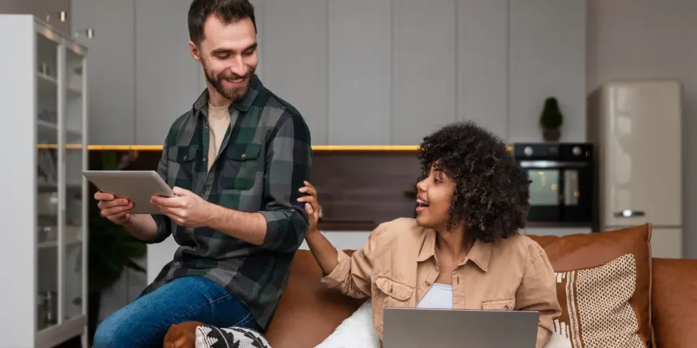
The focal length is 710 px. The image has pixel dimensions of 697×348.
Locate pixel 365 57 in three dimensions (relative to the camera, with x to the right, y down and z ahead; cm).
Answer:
(13, -88, 530)

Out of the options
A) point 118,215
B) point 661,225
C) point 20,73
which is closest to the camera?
point 118,215

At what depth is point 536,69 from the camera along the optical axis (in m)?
5.20

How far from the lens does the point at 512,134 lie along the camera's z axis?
17.1 ft

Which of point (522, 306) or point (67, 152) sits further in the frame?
point (67, 152)

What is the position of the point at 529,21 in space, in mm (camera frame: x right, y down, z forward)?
(1336, -1129, 5219)

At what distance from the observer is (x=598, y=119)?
16.4 ft

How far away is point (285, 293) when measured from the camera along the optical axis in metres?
2.13

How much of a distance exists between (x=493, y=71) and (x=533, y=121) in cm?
47

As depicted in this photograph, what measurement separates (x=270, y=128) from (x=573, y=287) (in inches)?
38.2

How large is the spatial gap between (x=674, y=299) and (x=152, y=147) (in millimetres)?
4067

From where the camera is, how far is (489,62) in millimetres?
5242

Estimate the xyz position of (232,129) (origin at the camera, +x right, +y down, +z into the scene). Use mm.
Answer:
(-308, -118, 1871)

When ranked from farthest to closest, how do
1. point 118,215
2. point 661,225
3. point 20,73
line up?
point 661,225 → point 20,73 → point 118,215

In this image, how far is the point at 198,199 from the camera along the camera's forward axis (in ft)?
5.34

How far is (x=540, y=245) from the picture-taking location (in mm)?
2080

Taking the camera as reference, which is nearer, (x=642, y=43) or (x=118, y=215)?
(x=118, y=215)

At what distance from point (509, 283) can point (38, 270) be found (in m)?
2.76

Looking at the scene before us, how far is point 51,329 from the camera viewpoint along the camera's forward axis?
386 cm

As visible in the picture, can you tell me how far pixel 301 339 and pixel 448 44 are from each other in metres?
3.67

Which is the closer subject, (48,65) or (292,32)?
(48,65)

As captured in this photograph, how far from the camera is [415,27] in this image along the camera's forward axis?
5.29 m

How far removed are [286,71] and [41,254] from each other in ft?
7.46
